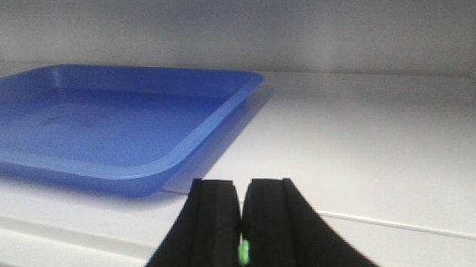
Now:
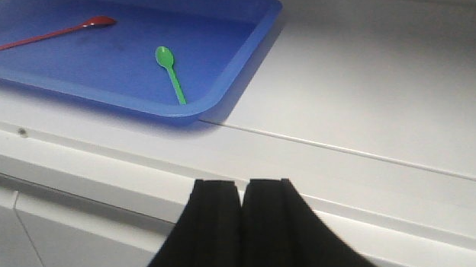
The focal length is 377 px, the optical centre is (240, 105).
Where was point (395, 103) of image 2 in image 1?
[392, 164]
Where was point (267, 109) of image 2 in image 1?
[243, 176]
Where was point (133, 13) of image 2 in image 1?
[110, 96]
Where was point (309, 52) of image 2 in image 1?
[293, 120]
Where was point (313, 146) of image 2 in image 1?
hidden
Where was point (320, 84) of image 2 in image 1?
[305, 149]
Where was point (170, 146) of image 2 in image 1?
[120, 219]
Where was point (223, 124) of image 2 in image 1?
hidden
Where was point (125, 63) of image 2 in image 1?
[89, 139]
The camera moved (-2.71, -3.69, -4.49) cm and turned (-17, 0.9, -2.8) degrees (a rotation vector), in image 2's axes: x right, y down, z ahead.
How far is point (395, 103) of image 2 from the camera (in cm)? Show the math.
Same point in image 1: (392, 164)
Lens distortion: small
Corrected for the turn = (392, 164) rotated by (17, -0.9, 2.8) degrees = (384, 59)
Disparity in y = 59 - 103 = -44 px
Pixels from centre = 59 - 105 = -46 px
Depth = (focal length * move down - pixels from centre * move ahead) / disparity = (377 * (-3.69) - (-46) * (-4.49)) / (-44) = (-1391.13 - 206.54) / (-44) = -1597.67 / (-44) = 36.3 cm
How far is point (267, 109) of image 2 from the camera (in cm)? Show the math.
Same point in image 1: (243, 176)
Lens distortion: small
Corrected for the turn = (243, 176) rotated by (17, -0.9, 2.8) degrees = (236, 63)
Disparity in y = 63 - 109 = -46 px
Pixels from centre = 63 - 105 = -42 px
Depth = (focal length * move down - pixels from centre * move ahead) / disparity = (377 * (-3.69) - (-42) * (-4.49)) / (-46) = (-1391.13 - 188.58) / (-46) = -1579.71 / (-46) = 34.3 cm
